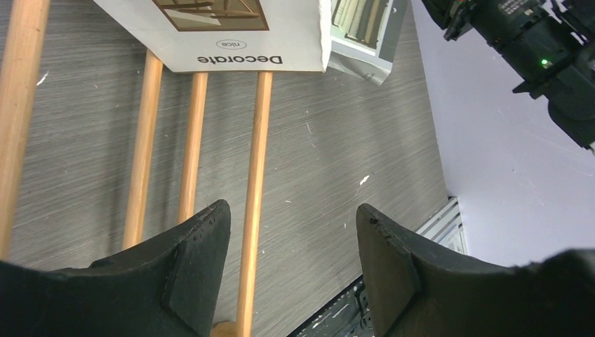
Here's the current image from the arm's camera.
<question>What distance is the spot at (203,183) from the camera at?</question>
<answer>It's 35.4 centimetres away.</answer>
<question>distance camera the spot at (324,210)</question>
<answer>Maybe 47.2 centimetres.</answer>
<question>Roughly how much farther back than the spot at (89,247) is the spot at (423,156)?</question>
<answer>The gap is 37.8 centimetres.</answer>
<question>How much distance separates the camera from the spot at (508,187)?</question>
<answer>Around 65.4 centimetres.</answer>
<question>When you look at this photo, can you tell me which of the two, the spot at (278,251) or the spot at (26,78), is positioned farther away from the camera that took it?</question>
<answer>The farther one is the spot at (278,251).</answer>
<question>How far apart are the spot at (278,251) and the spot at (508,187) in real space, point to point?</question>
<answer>Estimated: 54.6 centimetres.</answer>
